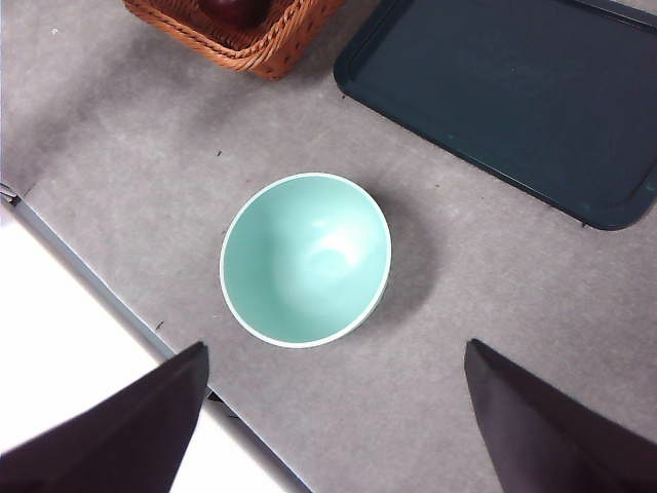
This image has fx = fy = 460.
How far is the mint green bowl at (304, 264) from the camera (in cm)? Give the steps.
True size: about 12.3 cm
Edges: (305, 174), (305, 346)
Apparent size = 346 - 174 = 172 px
Distance from the camera = focal length * true size / apparent size = 460 * 12.3 / 172 = 32.9 cm
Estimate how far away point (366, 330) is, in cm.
33.4
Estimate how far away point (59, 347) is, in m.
0.396
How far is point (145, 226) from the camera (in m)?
0.415
